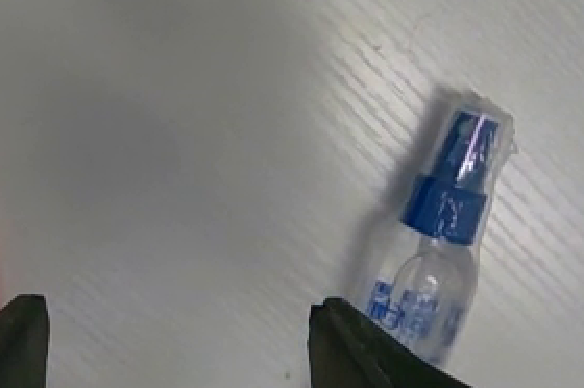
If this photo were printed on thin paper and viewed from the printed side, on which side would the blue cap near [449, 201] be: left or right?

right

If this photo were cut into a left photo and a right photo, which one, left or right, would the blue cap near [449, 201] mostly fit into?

right

